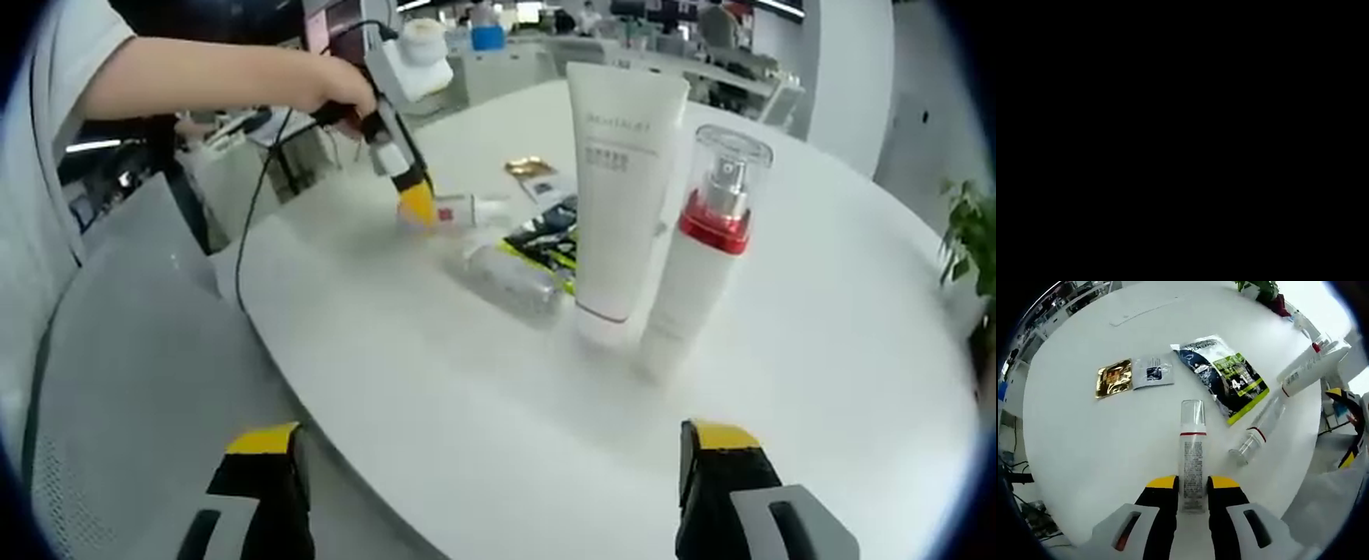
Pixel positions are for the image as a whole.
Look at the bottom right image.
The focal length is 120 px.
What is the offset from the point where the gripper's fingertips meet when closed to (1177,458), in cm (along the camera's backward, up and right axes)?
(-2.3, 0.4, -0.8)

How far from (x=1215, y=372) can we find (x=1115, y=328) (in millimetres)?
264

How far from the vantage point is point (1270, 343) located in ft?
0.79

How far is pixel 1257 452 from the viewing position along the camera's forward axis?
0.16m

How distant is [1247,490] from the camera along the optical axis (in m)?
0.14

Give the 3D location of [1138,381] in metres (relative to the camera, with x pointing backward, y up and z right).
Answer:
(-0.166, 0.057, -0.070)

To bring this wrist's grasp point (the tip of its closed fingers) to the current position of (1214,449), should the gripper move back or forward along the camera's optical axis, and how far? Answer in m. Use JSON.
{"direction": "forward", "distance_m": 0.030}

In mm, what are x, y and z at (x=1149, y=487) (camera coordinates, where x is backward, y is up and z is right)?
(-84, -53, -29)

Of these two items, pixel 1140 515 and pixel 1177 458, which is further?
pixel 1177 458

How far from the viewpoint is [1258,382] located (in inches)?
7.40

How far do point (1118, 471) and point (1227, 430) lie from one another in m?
0.16

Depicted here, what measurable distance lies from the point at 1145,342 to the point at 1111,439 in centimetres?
18.0

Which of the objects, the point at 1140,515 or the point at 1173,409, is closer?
the point at 1140,515

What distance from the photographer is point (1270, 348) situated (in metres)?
0.23

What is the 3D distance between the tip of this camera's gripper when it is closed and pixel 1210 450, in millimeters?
47

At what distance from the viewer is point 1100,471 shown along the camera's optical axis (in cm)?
13.0

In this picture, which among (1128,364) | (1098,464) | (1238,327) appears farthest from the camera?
(1238,327)

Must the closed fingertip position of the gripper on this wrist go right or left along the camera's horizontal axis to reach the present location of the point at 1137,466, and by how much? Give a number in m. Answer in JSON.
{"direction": "left", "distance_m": 0.058}

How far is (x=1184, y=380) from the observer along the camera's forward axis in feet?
0.57

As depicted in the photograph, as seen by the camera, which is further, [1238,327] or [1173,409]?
[1238,327]

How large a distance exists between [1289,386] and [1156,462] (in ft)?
0.75

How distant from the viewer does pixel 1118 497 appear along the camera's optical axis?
0.407 ft

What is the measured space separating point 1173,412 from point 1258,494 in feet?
0.60

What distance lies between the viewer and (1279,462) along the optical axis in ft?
0.52

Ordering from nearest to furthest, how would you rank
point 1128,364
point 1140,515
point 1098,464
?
point 1140,515 < point 1098,464 < point 1128,364

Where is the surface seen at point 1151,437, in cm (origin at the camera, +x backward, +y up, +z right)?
(-15.0, -2.2, -4.4)

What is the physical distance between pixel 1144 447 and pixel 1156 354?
15.0cm
